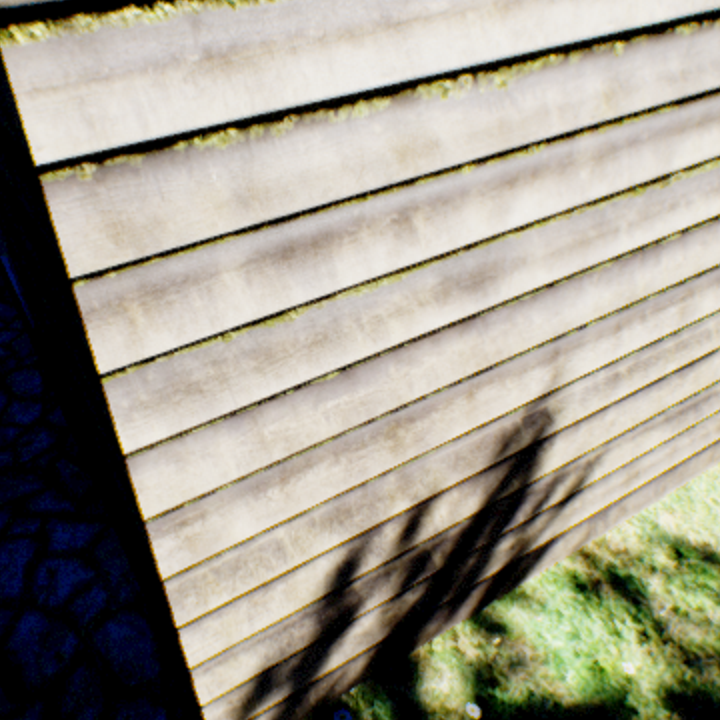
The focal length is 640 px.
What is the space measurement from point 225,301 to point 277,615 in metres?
1.21

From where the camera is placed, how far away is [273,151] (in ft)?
4.36

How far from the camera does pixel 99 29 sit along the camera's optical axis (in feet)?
3.39

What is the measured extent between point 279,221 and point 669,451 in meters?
2.64

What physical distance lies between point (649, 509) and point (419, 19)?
2.93 m

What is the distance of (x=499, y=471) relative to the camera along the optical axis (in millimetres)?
2492

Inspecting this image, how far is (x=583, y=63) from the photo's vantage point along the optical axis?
1739 mm

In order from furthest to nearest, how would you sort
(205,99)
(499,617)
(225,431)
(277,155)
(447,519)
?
(499,617)
(447,519)
(225,431)
(277,155)
(205,99)

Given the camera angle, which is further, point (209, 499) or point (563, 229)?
point (563, 229)

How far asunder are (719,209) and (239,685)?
240cm

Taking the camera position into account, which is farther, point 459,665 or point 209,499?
point 459,665

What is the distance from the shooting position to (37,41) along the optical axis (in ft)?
3.24

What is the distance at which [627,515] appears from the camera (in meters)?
3.43

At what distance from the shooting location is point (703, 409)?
10.8 feet

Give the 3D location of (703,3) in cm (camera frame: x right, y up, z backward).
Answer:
(91, 97, -190)

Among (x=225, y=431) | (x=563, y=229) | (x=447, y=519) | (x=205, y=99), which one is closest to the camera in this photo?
(x=205, y=99)

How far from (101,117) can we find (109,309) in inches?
14.7

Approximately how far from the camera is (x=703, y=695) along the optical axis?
2.72 metres

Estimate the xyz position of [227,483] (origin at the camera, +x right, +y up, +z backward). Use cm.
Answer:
(-37, -33, -170)

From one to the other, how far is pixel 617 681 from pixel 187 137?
2700 mm

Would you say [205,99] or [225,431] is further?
[225,431]

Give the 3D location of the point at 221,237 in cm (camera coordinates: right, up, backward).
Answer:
(-30, 26, -135)

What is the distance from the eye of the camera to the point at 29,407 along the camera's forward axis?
4239 millimetres
